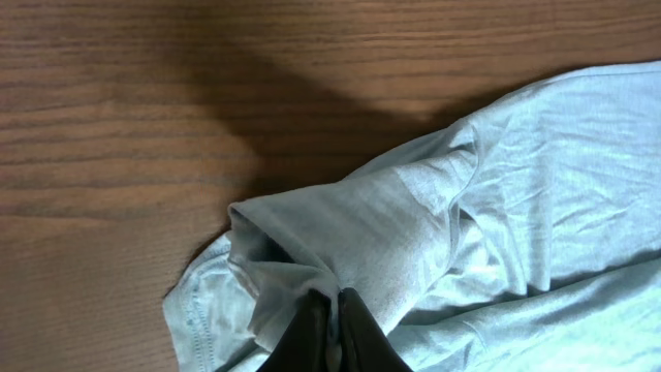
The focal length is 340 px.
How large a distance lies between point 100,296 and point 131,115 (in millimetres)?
109

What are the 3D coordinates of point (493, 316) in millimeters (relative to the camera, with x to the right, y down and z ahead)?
(123, 100, 257)

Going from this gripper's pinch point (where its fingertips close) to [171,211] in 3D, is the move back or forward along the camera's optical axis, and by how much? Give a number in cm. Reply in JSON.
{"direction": "forward", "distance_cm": 10.9}

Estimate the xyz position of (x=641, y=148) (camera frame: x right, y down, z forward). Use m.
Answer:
(0.280, -0.034, 0.301)

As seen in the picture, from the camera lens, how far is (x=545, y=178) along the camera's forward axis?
269 millimetres

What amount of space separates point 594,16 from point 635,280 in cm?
23.4

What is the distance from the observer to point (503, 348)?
0.258 metres

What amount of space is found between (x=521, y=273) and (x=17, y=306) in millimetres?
337

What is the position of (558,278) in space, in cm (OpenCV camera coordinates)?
(19.0, 7.8, 28.1)

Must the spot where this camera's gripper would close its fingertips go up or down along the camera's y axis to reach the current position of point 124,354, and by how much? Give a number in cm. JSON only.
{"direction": "down", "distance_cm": 6.9}

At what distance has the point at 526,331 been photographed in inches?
10.38

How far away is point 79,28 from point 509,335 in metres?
0.355

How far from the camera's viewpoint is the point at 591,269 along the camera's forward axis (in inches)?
11.42

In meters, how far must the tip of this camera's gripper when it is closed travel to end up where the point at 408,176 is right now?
0.126

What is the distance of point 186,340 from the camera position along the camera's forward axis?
0.693 ft

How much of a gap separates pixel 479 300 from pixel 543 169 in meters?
0.116

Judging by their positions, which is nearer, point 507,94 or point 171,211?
point 171,211

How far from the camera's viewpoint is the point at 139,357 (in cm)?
20.5

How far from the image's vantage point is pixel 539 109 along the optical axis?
0.865 ft

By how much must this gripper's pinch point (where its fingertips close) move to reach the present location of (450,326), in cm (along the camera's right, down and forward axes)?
(8.8, 7.0, 15.3)

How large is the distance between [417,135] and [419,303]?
123 mm

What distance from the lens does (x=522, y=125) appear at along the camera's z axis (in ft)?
0.851

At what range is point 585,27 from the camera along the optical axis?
0.919 feet

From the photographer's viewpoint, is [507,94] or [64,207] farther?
[507,94]
